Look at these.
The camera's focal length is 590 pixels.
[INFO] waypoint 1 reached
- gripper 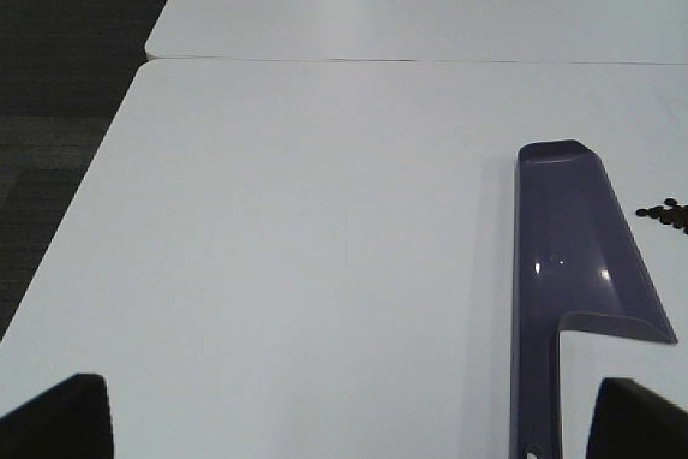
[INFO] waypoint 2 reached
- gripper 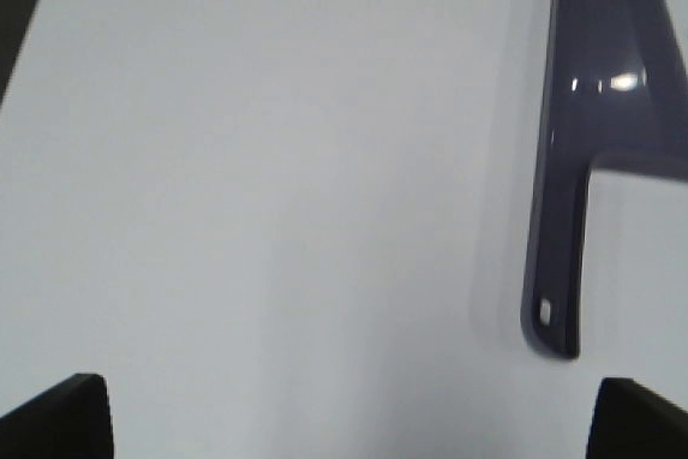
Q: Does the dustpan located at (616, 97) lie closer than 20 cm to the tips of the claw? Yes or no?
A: No
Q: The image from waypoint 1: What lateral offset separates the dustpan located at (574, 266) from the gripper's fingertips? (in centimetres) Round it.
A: Right: 17 cm
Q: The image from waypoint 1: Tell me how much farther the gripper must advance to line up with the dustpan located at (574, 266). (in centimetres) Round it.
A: 32 cm
